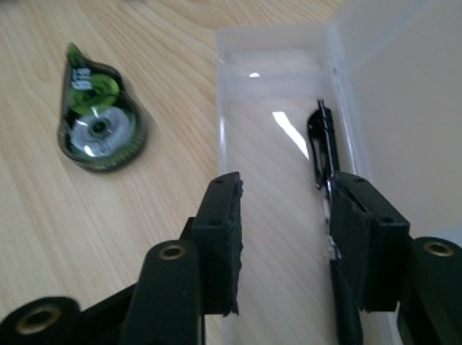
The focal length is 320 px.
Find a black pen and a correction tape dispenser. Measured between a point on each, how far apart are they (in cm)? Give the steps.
Black pen: at (321, 136), depth ~ 18.7 cm
Correction tape dispenser: at (101, 134), depth ~ 18.1 cm
Gap in the image plane ~ 12.7 cm
Depth gap = 18.7 - 18.1 = 0.6 cm
Distance = sqrt(gap in the image plane**2 + depth gap**2) = sqrt(12.7**2 + 0.6**2) = 12.7 cm
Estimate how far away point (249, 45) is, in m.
0.224
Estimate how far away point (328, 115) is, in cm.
19.2
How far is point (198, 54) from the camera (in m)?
0.222
